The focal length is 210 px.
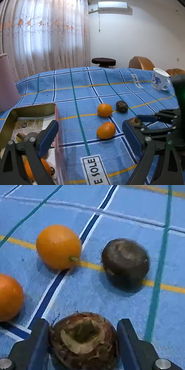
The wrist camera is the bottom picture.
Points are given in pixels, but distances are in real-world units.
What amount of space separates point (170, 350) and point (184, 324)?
0.94 inches

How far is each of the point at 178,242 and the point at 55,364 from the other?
0.519ft

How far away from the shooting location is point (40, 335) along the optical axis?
3.90 inches

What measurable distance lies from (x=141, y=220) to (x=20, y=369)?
0.628ft

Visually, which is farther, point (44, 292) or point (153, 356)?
point (44, 292)

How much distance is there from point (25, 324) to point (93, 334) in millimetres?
56

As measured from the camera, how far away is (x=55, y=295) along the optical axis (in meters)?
0.15

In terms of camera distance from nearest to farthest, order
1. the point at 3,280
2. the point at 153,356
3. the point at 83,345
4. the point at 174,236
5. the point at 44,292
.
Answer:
the point at 153,356 → the point at 83,345 → the point at 3,280 → the point at 44,292 → the point at 174,236

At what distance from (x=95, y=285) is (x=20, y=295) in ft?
0.19

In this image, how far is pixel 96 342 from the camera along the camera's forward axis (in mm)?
107

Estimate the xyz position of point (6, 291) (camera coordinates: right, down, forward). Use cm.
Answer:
(-5.6, 0.9, 12.6)

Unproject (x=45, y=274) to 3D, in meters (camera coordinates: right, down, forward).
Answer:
(-0.039, -0.003, 0.169)

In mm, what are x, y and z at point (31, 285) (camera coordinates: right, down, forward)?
(-50, 7, 162)

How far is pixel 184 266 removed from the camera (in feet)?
0.56

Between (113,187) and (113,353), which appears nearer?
(113,353)

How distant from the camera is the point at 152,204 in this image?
0.23 m

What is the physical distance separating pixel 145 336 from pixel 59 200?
19.8 centimetres

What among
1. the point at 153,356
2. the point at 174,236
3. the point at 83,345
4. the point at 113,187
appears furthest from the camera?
the point at 113,187

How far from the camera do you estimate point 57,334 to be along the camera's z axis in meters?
0.11

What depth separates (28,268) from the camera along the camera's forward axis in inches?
6.83

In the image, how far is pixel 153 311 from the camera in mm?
144

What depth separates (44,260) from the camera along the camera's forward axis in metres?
0.17
